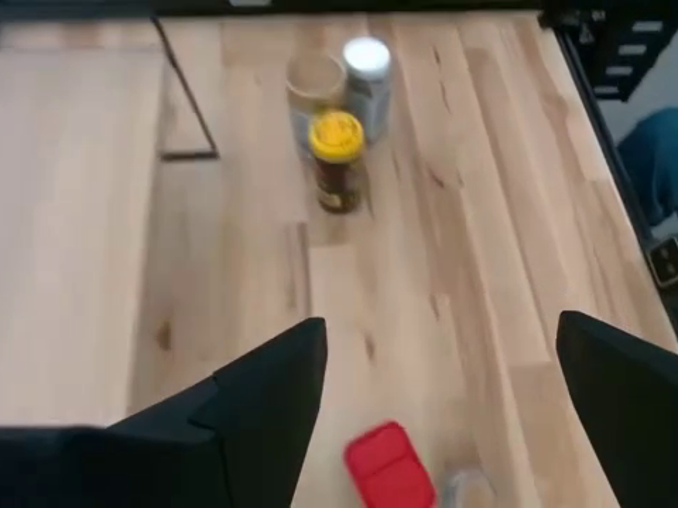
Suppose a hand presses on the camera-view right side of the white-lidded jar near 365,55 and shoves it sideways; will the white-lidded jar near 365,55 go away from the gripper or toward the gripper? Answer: away from the gripper
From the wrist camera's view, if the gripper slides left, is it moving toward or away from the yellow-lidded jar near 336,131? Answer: toward
